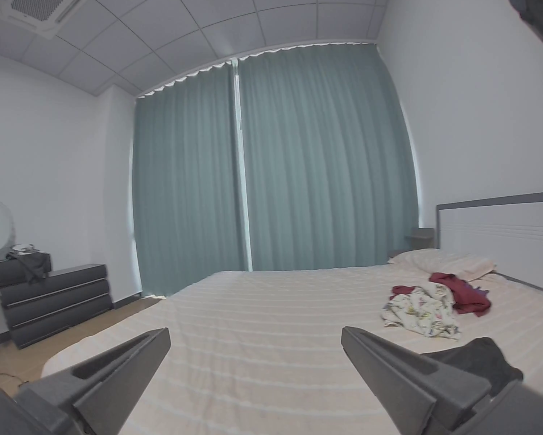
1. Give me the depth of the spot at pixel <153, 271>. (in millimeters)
Roughly 2053 mm.
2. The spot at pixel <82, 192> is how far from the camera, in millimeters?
The camera is 1692 mm from the spot at pixel <82, 192>.
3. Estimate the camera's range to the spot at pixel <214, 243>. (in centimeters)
Around 194.2 cm.
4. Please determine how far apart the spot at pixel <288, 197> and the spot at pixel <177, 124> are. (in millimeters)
About 1636 mm, straight-line.
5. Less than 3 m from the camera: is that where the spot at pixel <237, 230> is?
Yes.
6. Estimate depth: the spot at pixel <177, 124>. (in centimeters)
The spot at pixel <177, 124> sits about 205.0 cm away.
